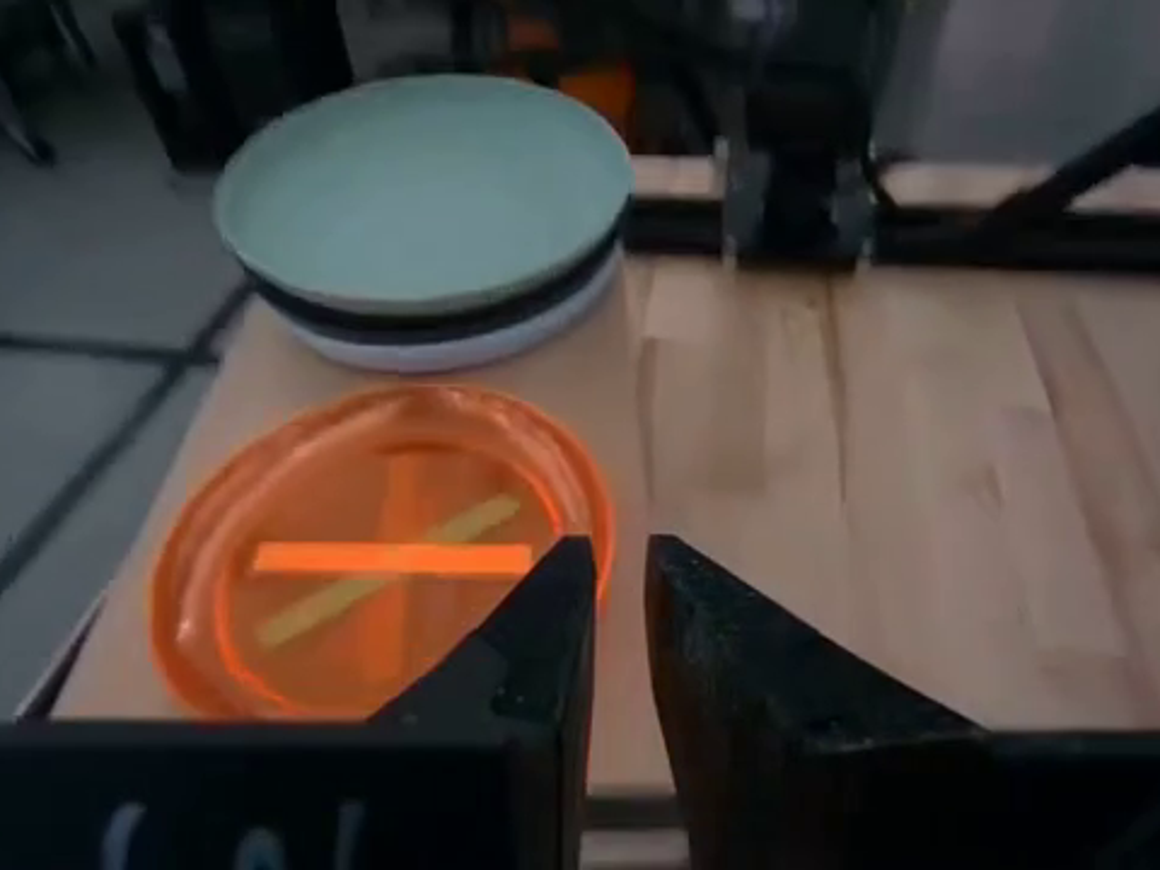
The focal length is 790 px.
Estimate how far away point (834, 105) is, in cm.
55.9
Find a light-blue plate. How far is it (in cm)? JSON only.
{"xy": [433, 184], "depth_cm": 38.4}
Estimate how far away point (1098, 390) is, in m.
0.523
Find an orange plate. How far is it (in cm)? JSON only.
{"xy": [356, 540], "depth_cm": 28.5}
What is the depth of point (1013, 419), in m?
0.510
